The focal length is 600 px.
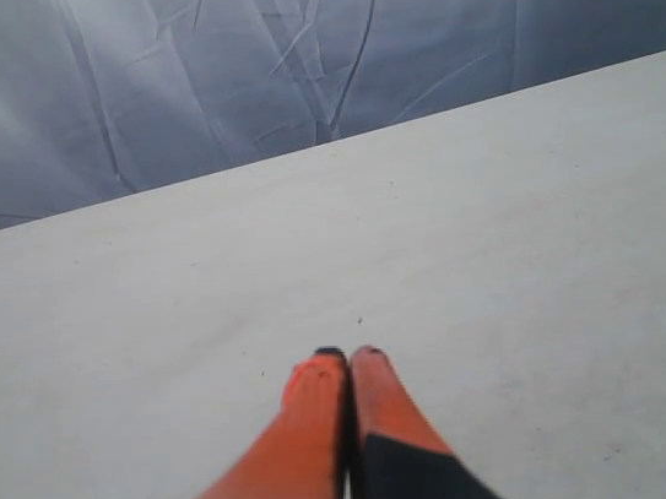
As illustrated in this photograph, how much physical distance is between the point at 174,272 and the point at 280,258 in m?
0.098

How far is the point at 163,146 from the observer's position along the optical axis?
0.774 meters

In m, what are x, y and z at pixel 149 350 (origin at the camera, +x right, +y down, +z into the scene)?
(-0.150, 0.082, 0.501)

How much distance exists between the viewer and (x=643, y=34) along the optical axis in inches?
31.94

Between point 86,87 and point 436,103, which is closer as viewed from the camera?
point 86,87

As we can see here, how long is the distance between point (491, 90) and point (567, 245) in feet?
1.273

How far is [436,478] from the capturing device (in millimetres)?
75

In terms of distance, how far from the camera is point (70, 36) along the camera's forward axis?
0.653m

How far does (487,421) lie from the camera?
416 millimetres

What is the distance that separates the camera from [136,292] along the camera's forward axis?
21.55 inches

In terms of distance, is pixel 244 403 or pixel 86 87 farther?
pixel 86 87

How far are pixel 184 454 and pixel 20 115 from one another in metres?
0.462

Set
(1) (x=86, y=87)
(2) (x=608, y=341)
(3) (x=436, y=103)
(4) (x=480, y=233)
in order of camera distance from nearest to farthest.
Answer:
(2) (x=608, y=341)
(4) (x=480, y=233)
(1) (x=86, y=87)
(3) (x=436, y=103)

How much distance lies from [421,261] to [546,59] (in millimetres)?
448

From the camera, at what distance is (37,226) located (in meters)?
0.634

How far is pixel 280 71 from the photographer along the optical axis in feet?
2.460

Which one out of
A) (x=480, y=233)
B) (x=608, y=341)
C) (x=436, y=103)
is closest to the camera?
(x=608, y=341)

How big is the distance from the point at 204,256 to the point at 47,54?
0.301 m

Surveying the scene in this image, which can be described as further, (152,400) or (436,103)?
(436,103)

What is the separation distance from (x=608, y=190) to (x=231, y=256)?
0.352 meters

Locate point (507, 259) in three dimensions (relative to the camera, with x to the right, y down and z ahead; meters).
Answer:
(0.148, 0.008, 0.511)

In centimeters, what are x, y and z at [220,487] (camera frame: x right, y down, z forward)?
(-1.3, 2.7, 7.1)

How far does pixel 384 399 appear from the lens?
95mm
